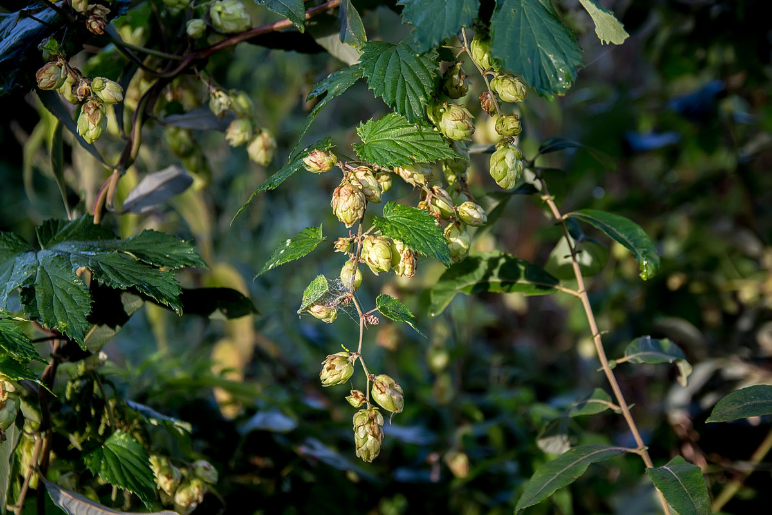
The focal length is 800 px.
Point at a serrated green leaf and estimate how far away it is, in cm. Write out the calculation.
Location: (489, 278)
Edge pixels: (432, 287), (559, 281)
Size in pixels = sqrt((559 - 432)^2 + (287 - 281)^2) = 127 px
Actual size ≈ 8.8 cm
Depth = focal length * actual size / size in pixels = 800 * 8.8 / 127 = 55.4 cm
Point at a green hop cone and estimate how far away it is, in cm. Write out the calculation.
Location: (368, 433)
Edge pixels: (367, 461), (370, 407)
Size in pixels = sqrt((370 - 367)^2 + (461 - 407)^2) = 54 px
Actual size ≈ 2.9 cm
Depth = focal length * actual size / size in pixels = 800 * 2.9 / 54 = 43.0 cm
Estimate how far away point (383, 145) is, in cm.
45.3
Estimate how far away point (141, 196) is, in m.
0.590
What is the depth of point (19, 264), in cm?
47.1
